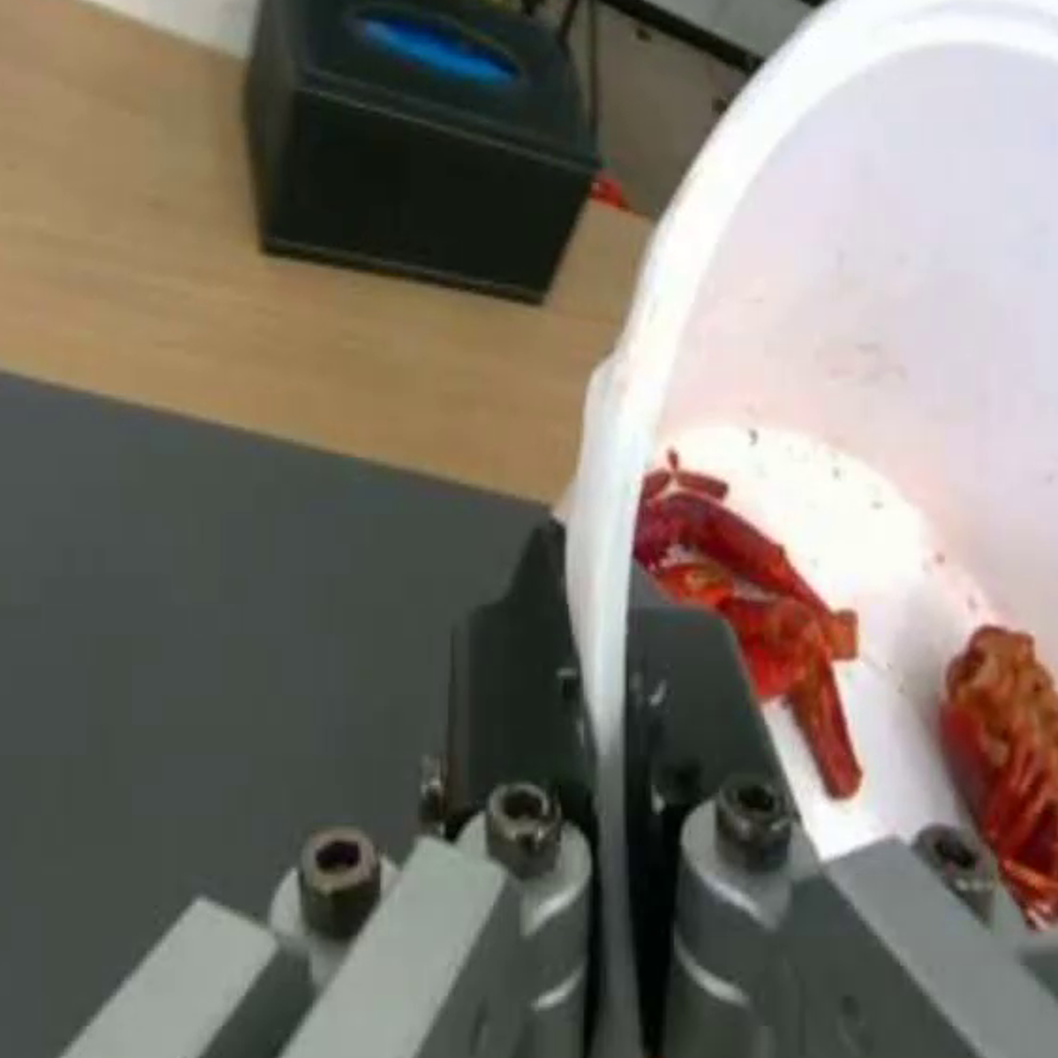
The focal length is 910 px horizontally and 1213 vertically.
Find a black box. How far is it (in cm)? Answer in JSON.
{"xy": [420, 144], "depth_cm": 53.6}
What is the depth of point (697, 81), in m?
3.02
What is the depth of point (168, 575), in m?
0.43
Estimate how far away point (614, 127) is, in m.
2.62
